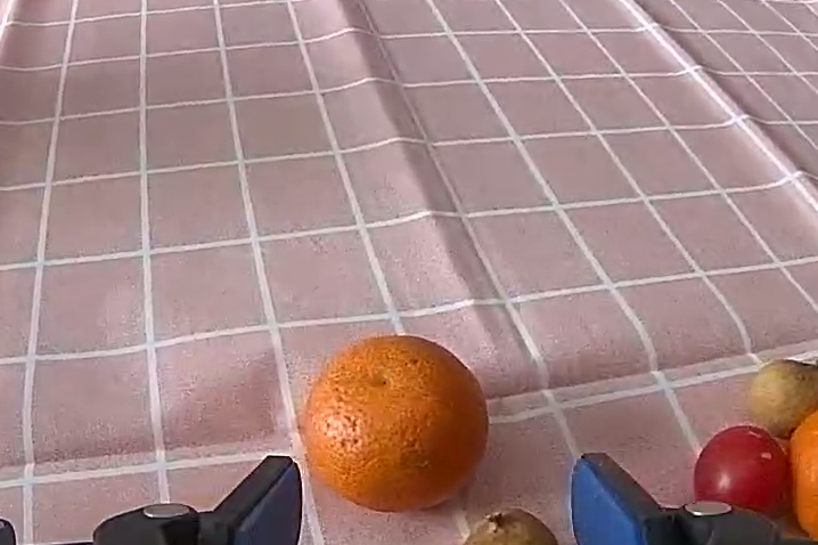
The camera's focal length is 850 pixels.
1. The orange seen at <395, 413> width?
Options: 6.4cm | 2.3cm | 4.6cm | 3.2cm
4.6cm
